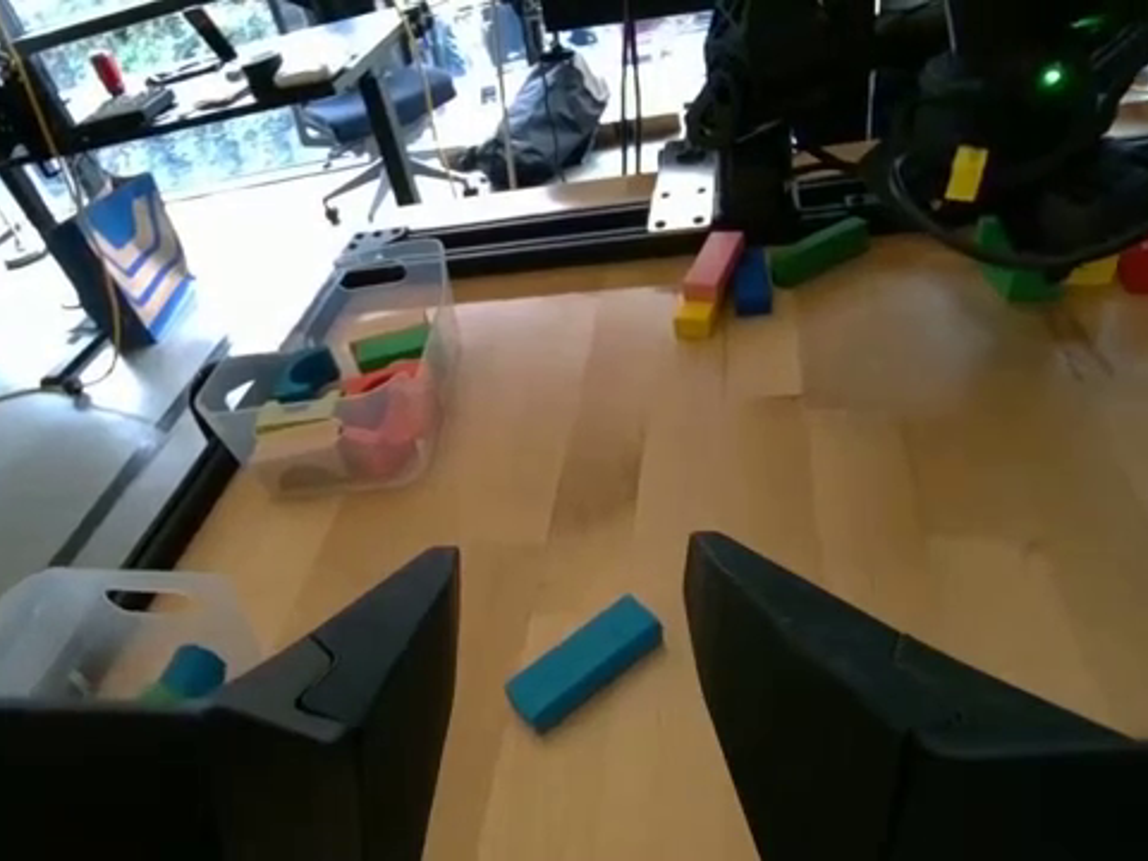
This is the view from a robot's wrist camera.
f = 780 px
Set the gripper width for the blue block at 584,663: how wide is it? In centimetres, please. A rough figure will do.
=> 3
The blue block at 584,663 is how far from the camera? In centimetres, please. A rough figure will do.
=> 35
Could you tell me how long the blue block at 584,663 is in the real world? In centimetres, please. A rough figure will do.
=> 8
